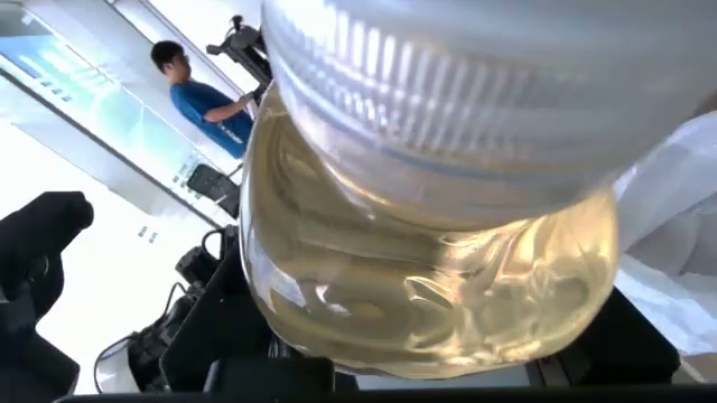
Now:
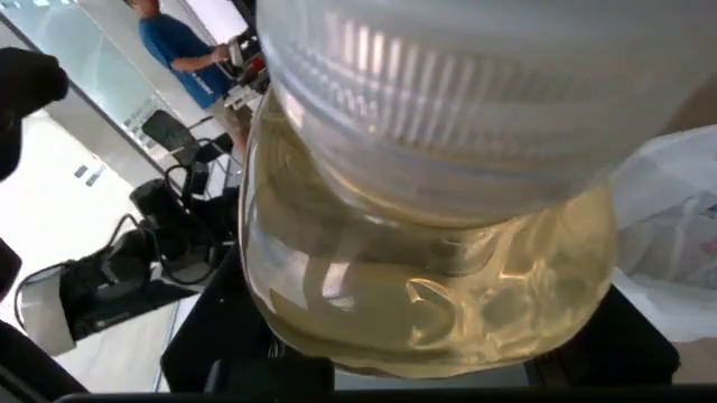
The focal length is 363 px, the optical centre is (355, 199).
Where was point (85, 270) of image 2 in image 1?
[147, 340]
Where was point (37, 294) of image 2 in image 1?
[111, 367]
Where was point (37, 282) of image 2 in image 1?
[110, 356]
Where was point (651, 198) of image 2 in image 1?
[690, 185]
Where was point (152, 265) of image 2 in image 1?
hidden
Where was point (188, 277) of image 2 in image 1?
hidden
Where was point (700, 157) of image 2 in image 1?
out of view
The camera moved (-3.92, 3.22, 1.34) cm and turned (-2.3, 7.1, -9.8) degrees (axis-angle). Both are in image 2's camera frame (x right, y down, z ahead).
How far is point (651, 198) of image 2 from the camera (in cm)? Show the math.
Match in image 1: (690, 185)
Lens distortion: small
Corrected for the turn = (690, 185) rotated by (2.3, -7.1, 9.8) degrees = (614, 221)
Disparity in x = 614 − 651 = -37 px
Pixels from centre = 614 − 355 = 259 px
Depth = (focal length × move right − pixels from centre × move ahead) / disparity = (363 × (-3.92) − 259 × 1.34) / (-37) = (-1422.96 − 347.06) / (-37) = -1770.02 / (-37) = 47.8 cm
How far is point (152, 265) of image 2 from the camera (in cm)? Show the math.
Match in image 1: hidden, so can't triangulate
Depth by eye ≈ 49.3 cm
